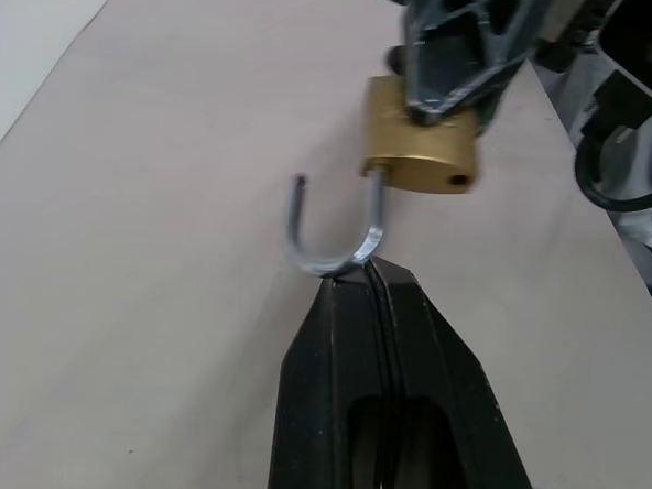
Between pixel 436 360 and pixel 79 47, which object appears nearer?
pixel 436 360

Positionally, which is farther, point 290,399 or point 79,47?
point 79,47

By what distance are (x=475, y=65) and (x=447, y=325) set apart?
0.182 ft

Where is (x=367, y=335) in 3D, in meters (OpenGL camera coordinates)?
(0.006, -0.014, -0.068)

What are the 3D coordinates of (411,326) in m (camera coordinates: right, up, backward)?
(0.014, -0.013, -0.069)

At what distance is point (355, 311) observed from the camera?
0.235ft

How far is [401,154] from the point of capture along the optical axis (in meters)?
0.089

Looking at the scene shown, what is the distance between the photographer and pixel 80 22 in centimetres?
36.6

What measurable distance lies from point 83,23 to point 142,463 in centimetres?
36.3

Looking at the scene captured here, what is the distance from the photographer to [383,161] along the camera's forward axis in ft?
0.302

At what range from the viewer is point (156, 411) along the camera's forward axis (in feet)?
0.606

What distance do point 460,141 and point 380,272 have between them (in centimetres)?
3.5

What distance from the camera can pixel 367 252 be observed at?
3.57 inches

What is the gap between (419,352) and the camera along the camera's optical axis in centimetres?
6.5

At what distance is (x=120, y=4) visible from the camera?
394 millimetres

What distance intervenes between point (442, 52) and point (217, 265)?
0.173 meters

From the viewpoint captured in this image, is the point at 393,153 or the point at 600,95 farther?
the point at 600,95

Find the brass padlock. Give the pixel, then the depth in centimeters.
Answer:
[420,143], 9.0 centimeters
